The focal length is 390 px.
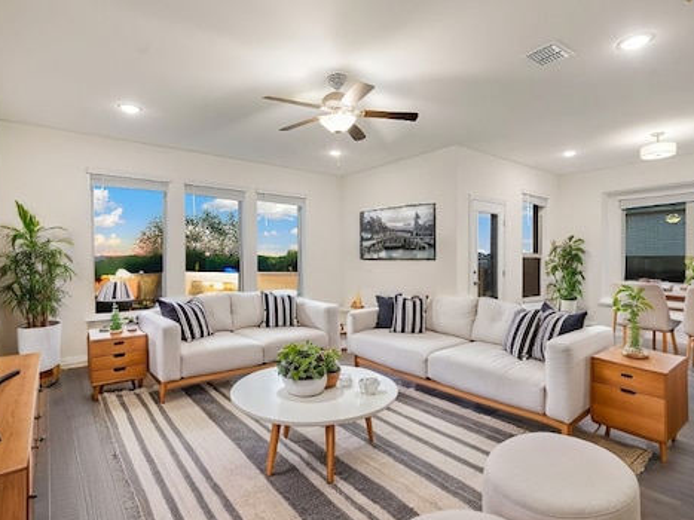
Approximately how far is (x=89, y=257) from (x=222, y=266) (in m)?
1.55

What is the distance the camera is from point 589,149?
5061 millimetres

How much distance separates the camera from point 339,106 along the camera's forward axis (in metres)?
2.87

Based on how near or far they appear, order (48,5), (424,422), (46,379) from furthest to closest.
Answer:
(46,379), (424,422), (48,5)

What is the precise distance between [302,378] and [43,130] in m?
3.94

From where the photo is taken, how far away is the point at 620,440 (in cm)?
257

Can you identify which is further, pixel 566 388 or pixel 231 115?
pixel 231 115

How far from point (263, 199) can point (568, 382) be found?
176 inches

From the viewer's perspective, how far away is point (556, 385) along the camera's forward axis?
8.09ft

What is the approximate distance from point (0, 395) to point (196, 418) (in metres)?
1.32

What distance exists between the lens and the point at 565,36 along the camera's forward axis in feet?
8.16

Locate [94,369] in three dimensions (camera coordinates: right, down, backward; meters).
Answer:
(-2.16, 0.94, -3.30)

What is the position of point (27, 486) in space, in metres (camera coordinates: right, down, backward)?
(-1.01, 0.71, -1.20)

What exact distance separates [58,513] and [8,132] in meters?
3.78

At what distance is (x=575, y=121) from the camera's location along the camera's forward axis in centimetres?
401

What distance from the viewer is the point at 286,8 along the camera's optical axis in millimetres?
2218

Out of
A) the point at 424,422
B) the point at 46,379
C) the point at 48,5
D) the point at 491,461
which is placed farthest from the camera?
the point at 46,379

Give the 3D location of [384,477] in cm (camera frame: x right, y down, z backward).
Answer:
(21, 122, -214)

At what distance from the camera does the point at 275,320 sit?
4.41m

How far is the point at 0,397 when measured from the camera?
183cm

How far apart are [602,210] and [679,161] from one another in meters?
1.10

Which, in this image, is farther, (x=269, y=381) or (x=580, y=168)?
(x=580, y=168)

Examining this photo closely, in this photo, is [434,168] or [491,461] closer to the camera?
[491,461]
